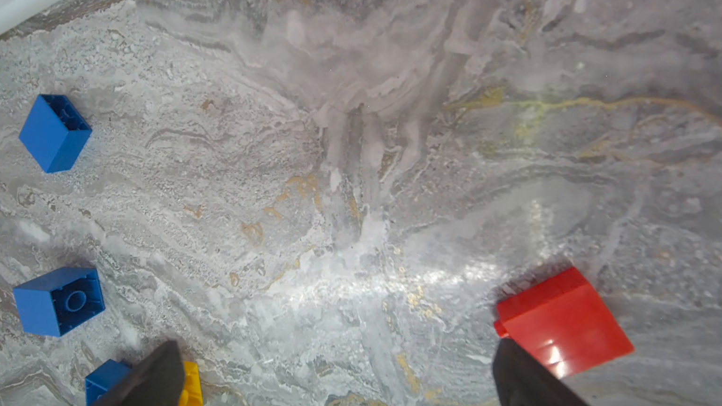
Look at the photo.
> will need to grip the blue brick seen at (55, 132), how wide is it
Approx. 4.0 centimetres.
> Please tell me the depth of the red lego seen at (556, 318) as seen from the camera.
Approx. 13.3 centimetres.
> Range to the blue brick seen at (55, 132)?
Approx. 20.3 centimetres.
